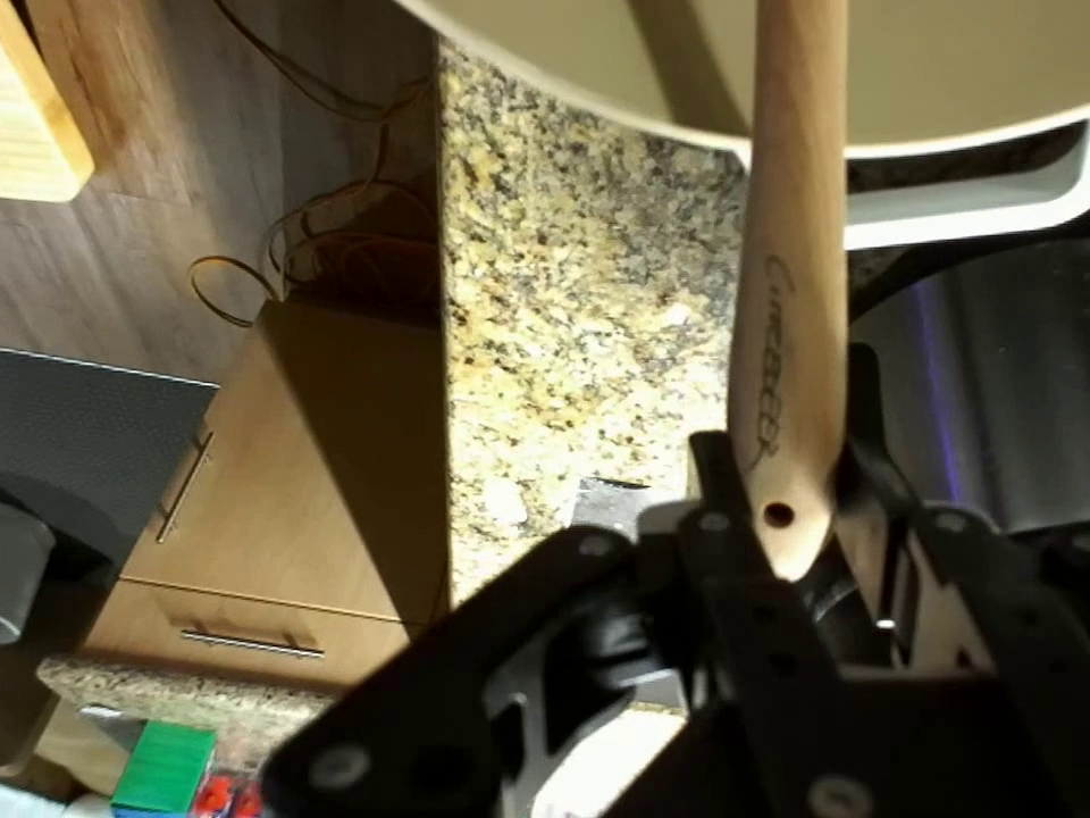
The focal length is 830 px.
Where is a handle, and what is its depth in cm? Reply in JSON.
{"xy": [789, 333], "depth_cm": 16.3}
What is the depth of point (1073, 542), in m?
0.121
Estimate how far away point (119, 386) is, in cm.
204.7
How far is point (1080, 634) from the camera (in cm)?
9.4
